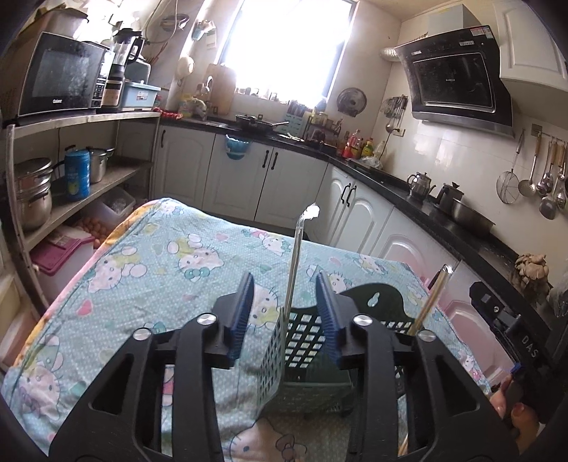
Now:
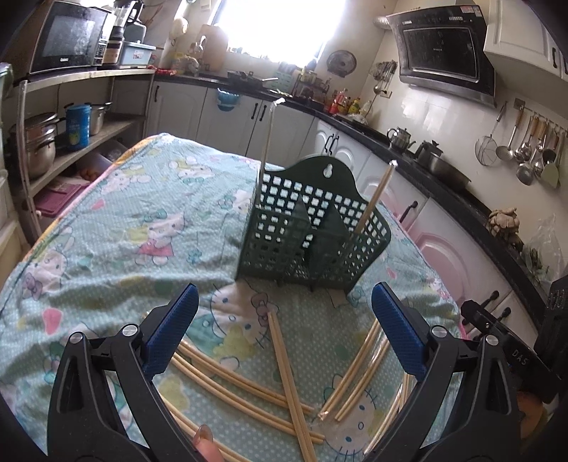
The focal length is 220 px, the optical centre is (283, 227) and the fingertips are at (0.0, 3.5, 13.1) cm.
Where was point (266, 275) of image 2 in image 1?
[292, 414]
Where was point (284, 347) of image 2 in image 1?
out of view
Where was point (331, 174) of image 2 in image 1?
[377, 302]
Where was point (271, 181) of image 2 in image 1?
[299, 319]
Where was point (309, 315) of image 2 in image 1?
[340, 447]
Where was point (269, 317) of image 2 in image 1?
[297, 460]
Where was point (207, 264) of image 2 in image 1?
[222, 406]
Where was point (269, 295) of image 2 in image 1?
[296, 435]
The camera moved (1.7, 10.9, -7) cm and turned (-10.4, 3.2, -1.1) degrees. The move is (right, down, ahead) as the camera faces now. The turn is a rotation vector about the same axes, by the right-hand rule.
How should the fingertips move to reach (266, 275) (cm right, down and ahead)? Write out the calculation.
Match in image 1: (292, 414)
Lens distortion: too large to triangulate
Depth: about 28.0 cm
Right of the camera: about -2.2 cm
Down from the camera: about 6.3 cm
From the fingertips = (right, down, depth) - fingertips = (-2.2, 6.3, 28.0) - (0.0, 3.5, 13.1) = (-2.2, 2.8, 14.9) cm
Between the fingers? no
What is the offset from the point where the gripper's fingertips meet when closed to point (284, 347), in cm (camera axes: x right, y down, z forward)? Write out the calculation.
Match in image 1: out of view, so can't triangulate
Depth: about 20.3 cm
Right of the camera: about 0.1 cm
Down from the camera: about 12.4 cm
From the fingertips = (right, down, depth) - fingertips = (0.1, 12.4, 20.3) - (0.0, 3.5, 13.1) = (0.1, 8.9, 7.2) cm
Between the fingers? no
